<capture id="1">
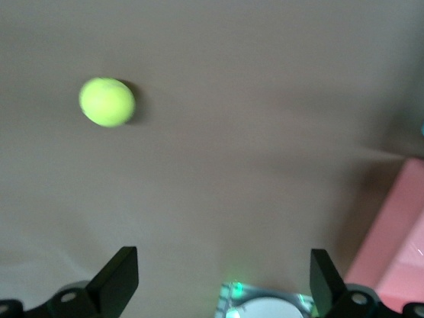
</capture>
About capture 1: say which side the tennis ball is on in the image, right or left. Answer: Left.
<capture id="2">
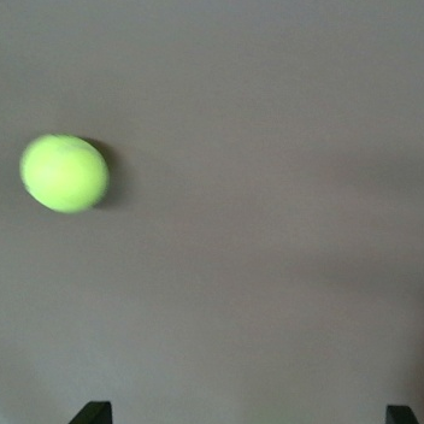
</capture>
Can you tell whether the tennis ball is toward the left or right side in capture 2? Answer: Left.
